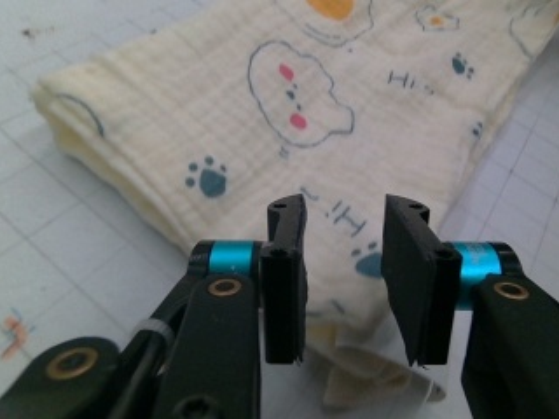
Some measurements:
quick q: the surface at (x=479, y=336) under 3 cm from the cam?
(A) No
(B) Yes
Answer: A
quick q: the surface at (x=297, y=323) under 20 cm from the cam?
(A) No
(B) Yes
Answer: B
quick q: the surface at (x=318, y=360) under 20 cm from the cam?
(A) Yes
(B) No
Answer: A
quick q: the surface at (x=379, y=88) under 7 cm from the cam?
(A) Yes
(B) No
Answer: B
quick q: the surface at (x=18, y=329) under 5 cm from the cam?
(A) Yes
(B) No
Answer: B
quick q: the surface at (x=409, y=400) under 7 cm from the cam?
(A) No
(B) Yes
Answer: A
